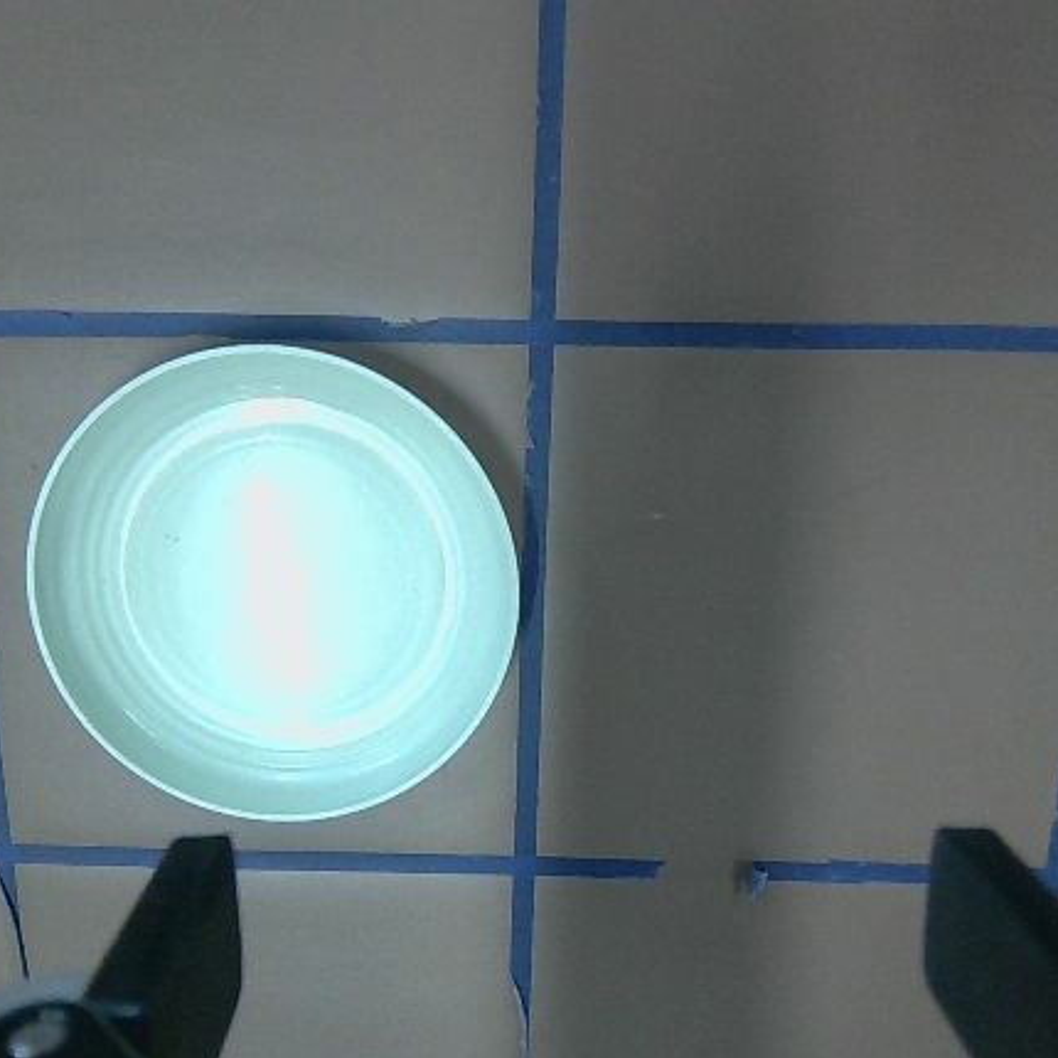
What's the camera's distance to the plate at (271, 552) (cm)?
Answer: ~47 cm.
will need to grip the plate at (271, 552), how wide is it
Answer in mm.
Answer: ~196 mm.
